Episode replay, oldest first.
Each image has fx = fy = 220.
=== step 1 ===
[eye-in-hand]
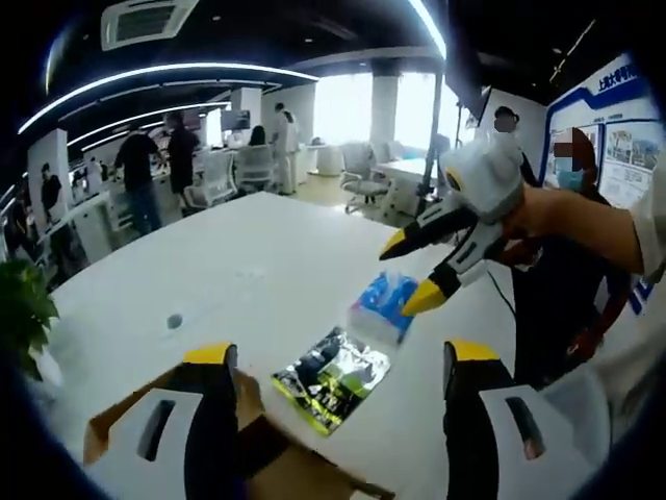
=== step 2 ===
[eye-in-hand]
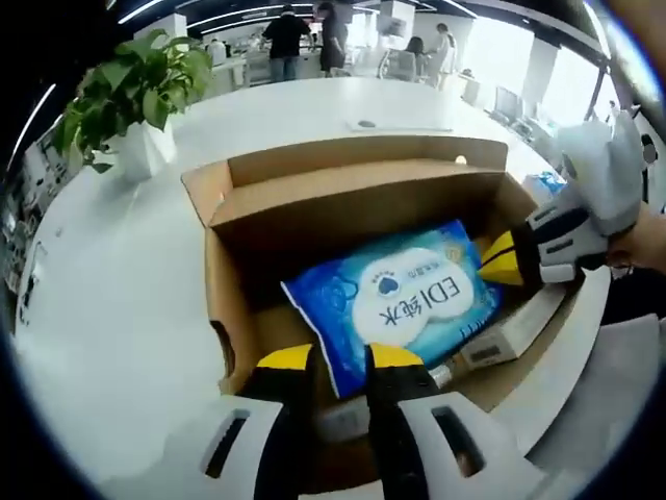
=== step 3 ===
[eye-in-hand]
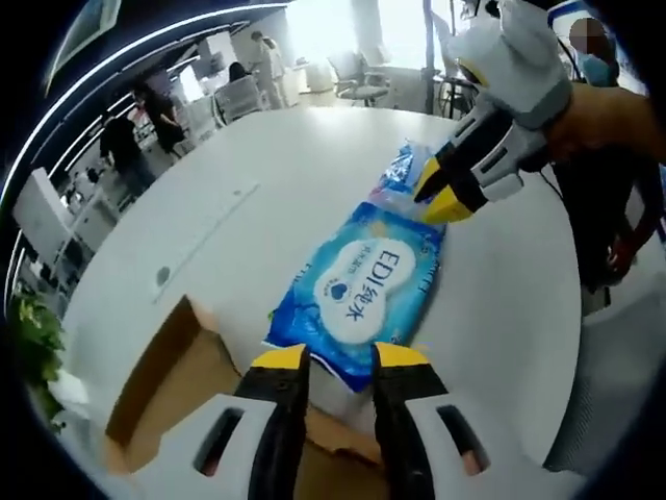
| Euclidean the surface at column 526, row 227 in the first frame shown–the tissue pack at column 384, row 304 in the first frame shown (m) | 0.25 |
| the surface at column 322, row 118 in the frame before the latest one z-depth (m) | 0.43 |
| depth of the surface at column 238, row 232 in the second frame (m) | 0.13 |
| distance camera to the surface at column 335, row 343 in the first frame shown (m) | 0.34 |
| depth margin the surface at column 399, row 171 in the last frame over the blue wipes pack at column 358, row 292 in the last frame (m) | 0.07 |
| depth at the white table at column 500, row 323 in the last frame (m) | 0.17 |
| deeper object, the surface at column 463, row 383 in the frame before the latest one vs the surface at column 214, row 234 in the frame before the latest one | surface at column 463, row 383 in the frame before the latest one |
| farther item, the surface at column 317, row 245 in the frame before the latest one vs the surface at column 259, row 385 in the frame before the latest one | surface at column 317, row 245 in the frame before the latest one |
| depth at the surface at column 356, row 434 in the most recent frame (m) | 0.14 |
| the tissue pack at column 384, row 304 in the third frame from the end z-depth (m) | 0.36 |
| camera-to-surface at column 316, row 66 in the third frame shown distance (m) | 3.15 |
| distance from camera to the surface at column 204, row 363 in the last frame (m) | 0.18 |
